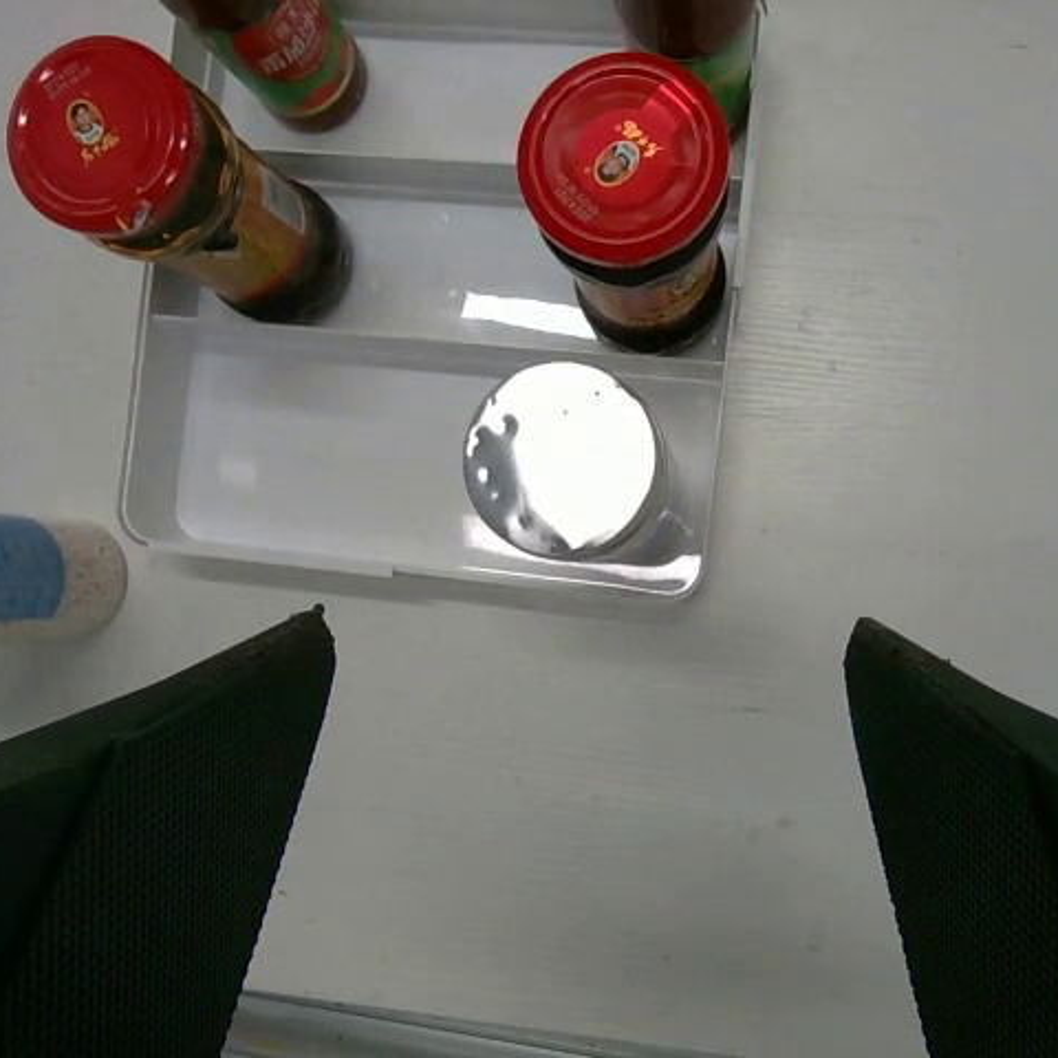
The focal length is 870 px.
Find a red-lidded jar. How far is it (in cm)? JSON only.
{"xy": [624, 144], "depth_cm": 26.5}
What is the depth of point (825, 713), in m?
0.386
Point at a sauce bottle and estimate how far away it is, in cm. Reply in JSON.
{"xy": [292, 49], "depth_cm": 36.0}
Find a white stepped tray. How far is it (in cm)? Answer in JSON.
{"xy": [285, 446], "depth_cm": 41.7}
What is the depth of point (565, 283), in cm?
40.3
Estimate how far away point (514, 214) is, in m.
0.407
